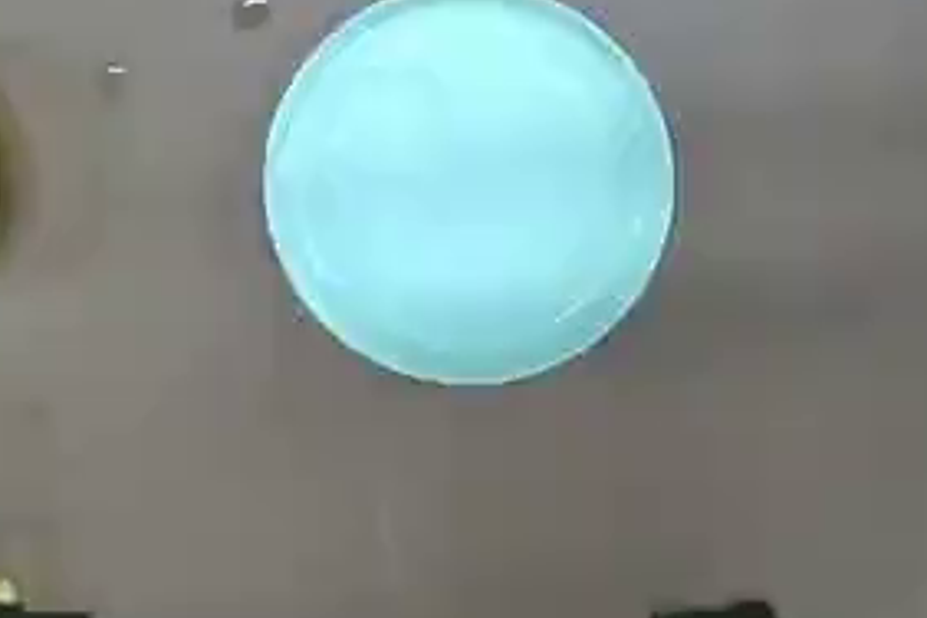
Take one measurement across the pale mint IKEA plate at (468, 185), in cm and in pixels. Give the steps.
Actual span ≈ 18.4 cm
Edges: (264, 184), (672, 184)
Span in pixels = 672 - 264 = 408 px
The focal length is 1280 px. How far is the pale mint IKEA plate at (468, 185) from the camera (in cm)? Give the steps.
Depth = focal length × actual span / span in pixels = 1280 × 18.4 / 408 = 57.7 cm
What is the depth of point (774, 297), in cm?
59.8
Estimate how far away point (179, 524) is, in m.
0.631
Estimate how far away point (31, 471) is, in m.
0.628
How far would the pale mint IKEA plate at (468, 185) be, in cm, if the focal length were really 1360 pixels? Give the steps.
Depth = focal length × actual span / span in pixels = 1360 × 18.4 / 408 = 61.3 cm
